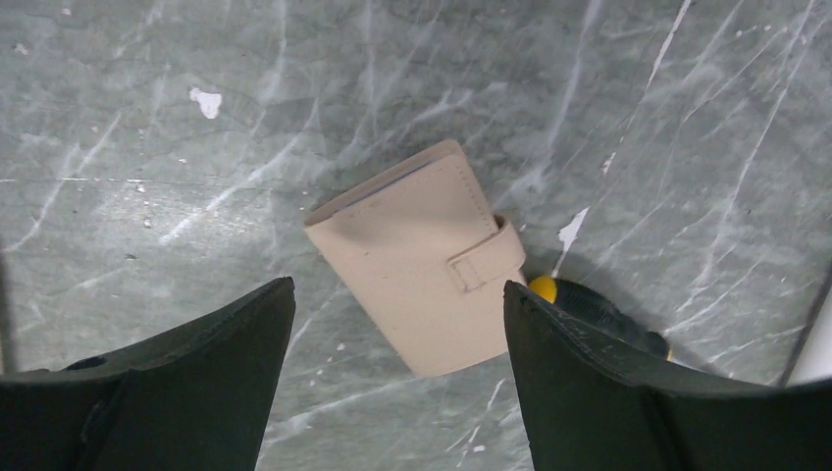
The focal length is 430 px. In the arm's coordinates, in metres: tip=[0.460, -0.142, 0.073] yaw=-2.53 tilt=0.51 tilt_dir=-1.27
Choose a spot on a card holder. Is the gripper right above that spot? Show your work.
Card holder: pixel (417, 245)
Where the gripper would land: (387, 247)
Offset right in the image ≈ 0.013 m
Offset up in the image ≈ 0.001 m
Image right, in the arm's axes = (cos(yaw), sin(yaw)) = (cos(-2.53), sin(-2.53)) = (-0.819, -0.574)
Image up, in the arm's axes = (-sin(yaw), cos(yaw)) = (0.574, -0.819)
Move = offset right × image right + offset up × image up = 0.013 × (-0.819, -0.574) + 0.001 × (0.574, -0.819) = (-0.010, -0.008) m
Goal = tip + move = (0.460, -0.142) + (-0.010, -0.008) = (0.450, -0.150) m
Distance to move = √((-0.010)² + (-0.008)²) = 0.013 m
Lined up (within 0.02 m)? 0.013 < 0.02, so yes
